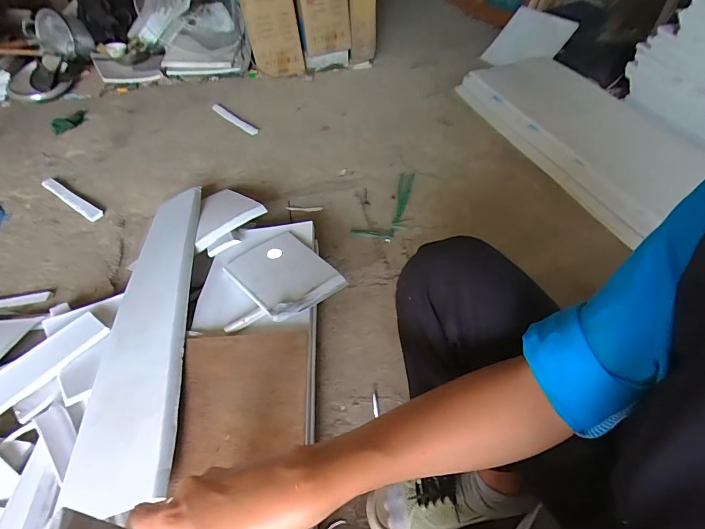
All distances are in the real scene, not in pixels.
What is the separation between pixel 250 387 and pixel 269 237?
35.2 cm

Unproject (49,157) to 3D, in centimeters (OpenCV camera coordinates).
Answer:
(-99.0, -34.8, 126.3)

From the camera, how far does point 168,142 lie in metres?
1.283

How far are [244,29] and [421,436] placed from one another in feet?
5.145

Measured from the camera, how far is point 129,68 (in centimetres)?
154.9

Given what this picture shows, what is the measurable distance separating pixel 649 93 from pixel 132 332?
1562 millimetres

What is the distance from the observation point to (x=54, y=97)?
1.506 metres

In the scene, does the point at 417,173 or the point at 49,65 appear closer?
the point at 417,173

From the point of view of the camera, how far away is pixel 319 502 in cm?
23.2

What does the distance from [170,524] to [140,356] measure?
19.33 inches

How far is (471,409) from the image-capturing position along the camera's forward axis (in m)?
0.269

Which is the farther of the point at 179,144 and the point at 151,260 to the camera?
the point at 179,144

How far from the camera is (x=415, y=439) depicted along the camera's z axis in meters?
0.256

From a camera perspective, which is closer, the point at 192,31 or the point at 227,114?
the point at 227,114

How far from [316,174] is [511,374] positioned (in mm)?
942

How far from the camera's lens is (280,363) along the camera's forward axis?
0.632 meters

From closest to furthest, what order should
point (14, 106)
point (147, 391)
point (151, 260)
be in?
point (147, 391)
point (151, 260)
point (14, 106)

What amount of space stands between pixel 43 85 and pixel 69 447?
59.60 inches

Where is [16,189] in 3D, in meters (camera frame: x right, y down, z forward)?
(-1.005, -0.224, 1.159)

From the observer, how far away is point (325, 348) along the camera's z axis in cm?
75.3

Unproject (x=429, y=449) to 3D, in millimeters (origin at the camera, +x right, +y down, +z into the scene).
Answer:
(51, 123, 258)

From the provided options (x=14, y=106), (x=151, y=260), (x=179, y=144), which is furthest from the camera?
(x=14, y=106)

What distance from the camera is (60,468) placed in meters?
0.588
